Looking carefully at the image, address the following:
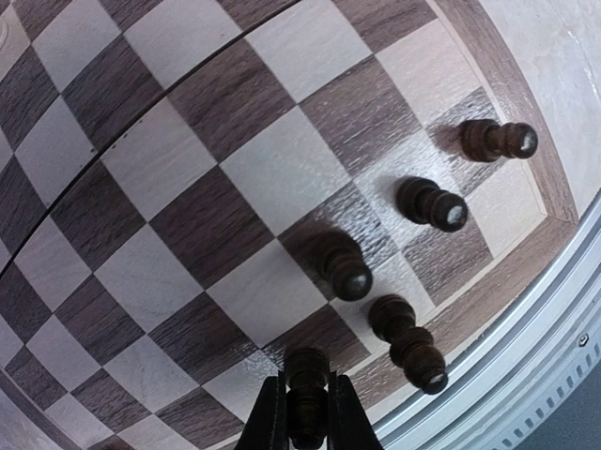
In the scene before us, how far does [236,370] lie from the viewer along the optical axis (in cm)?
11.6

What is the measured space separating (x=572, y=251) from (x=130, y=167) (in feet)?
0.73

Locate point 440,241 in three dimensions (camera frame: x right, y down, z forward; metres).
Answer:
(0.050, 0.006, 0.112)

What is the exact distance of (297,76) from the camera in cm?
9.6

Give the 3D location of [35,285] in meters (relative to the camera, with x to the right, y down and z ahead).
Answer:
(-0.106, 0.024, 0.101)

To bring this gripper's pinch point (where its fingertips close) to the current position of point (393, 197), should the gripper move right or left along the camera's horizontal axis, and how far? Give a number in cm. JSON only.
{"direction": "right", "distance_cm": 2.9}

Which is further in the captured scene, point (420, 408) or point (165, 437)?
point (420, 408)

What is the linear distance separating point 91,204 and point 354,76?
97 mm

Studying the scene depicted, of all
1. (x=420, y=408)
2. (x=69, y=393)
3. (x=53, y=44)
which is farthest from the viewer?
(x=420, y=408)

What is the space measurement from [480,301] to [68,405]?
0.19 m

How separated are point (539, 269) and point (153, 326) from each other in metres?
0.16

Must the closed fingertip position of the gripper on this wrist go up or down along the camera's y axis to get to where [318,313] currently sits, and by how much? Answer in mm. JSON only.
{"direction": "up", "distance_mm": 20}

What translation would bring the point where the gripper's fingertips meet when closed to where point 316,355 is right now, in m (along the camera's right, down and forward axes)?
(0.004, -0.005, 0.017)

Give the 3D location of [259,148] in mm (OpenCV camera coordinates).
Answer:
(-13, -24, 100)

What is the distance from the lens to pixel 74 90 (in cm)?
8.9

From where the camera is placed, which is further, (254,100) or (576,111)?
(576,111)

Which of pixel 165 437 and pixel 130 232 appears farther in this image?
pixel 165 437

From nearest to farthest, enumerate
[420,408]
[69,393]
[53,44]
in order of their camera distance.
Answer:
[53,44], [69,393], [420,408]

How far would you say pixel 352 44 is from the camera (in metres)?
0.10

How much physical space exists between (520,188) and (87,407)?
0.690 feet

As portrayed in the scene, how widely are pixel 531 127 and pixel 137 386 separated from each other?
170mm

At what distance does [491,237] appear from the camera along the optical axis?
0.374 ft

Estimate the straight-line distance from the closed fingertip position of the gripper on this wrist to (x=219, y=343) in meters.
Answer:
0.04

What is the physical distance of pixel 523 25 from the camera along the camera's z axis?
121 millimetres

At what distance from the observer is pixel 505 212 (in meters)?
0.11

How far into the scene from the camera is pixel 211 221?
0.339ft

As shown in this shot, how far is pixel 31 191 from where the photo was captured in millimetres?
94
